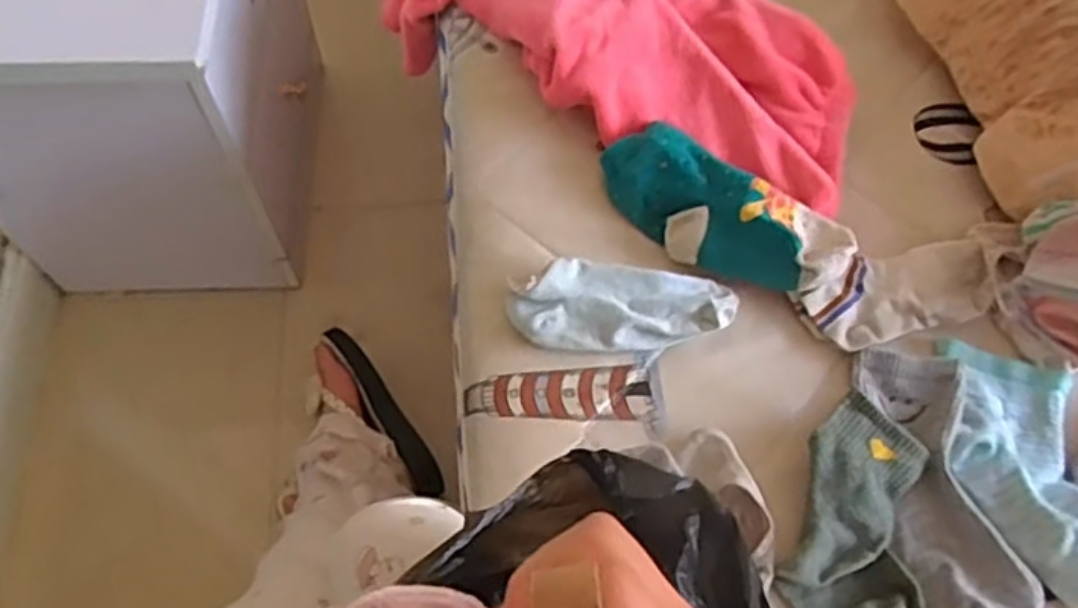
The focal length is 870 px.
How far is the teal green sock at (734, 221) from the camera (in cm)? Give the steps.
Edges: (601, 153), (802, 271)
True span ≈ 18.2 cm
Span in the image = √((802 − 601)² + (271 − 153)²) = 233 px
Distance from the camera = focal length × true span / span in the image = 870 × 18.2 / 233 = 68.0 cm
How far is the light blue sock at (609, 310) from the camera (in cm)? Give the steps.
Edges: (510, 297), (735, 318)
True span ≈ 16.8 cm
Span in the image = √((735 − 510)² + (318 − 297)²) = 226 px
Distance from the camera = focal length × true span / span in the image = 870 × 16.8 / 226 = 64.7 cm
